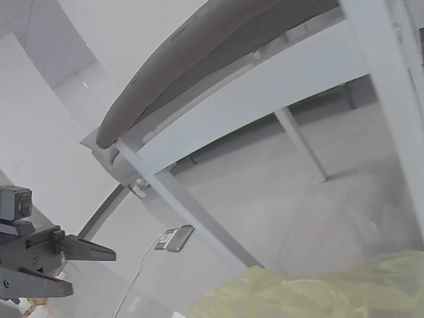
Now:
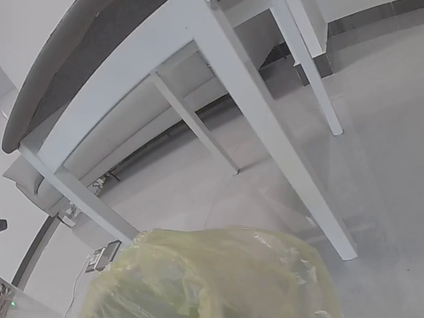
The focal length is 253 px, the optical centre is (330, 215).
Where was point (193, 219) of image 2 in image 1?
[276, 221]
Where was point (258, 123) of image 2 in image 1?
[411, 171]
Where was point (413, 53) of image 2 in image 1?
out of view
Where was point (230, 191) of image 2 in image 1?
[318, 199]
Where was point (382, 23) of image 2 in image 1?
out of view
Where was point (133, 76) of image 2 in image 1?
[278, 97]
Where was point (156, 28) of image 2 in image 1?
[319, 49]
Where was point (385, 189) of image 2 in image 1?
out of view
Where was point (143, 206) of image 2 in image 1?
[221, 196]
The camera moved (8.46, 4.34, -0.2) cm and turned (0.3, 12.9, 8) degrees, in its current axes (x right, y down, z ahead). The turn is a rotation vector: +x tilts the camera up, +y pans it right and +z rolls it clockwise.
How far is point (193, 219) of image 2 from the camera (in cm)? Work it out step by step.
In image 1: (276, 221)
Lens distortion: too large to triangulate
Depth: about 68.5 cm
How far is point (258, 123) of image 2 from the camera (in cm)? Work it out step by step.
In image 1: (411, 171)
Lens distortion: too large to triangulate
Depth: about 22.7 cm
